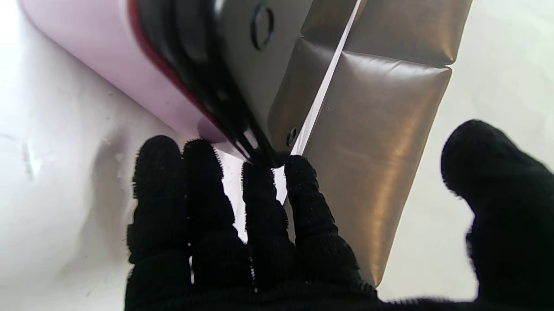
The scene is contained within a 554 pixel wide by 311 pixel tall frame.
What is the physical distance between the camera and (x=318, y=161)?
0.436m

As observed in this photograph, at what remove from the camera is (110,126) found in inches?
4.68

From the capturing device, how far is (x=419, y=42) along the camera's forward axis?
0.439 meters

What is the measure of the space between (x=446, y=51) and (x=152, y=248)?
533 mm

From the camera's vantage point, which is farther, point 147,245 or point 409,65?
point 409,65

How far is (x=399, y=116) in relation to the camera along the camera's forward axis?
413mm

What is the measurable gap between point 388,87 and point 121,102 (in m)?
0.436

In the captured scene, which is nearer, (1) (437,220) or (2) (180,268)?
(2) (180,268)

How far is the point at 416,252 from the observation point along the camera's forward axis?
1.163 ft

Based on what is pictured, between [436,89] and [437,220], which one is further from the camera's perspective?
[436,89]

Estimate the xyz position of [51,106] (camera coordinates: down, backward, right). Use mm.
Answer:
(-21, -95, -92)

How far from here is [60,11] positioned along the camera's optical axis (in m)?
0.062

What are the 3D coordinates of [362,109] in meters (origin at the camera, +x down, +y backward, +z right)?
(-0.086, -0.437, 0.160)

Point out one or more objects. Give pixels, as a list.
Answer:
- box (100,65)

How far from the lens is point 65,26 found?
0.070 meters

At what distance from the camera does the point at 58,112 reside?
0.322 ft

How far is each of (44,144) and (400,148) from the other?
0.431 m

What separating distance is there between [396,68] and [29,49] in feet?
1.607
